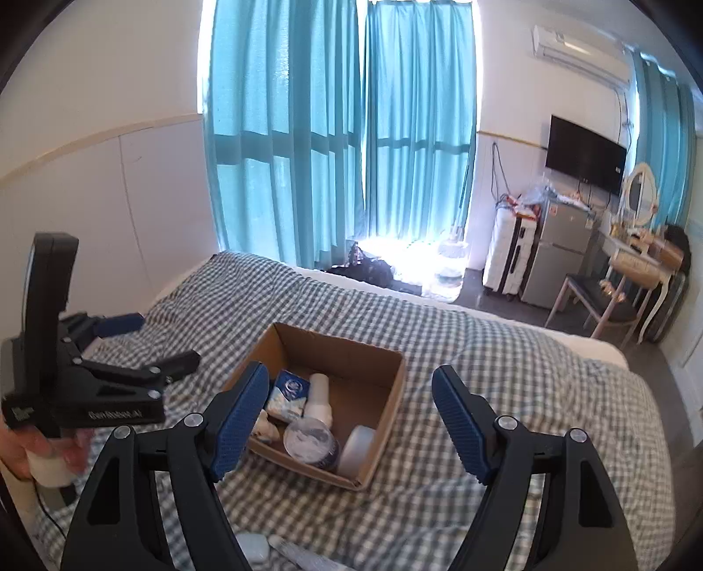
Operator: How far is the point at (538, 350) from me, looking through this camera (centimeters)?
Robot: 39.3
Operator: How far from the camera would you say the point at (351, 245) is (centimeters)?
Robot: 223.8
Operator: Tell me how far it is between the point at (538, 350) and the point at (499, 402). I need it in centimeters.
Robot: 14.5
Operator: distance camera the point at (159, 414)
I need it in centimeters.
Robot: 11.4
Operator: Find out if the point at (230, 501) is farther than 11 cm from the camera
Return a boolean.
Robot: True
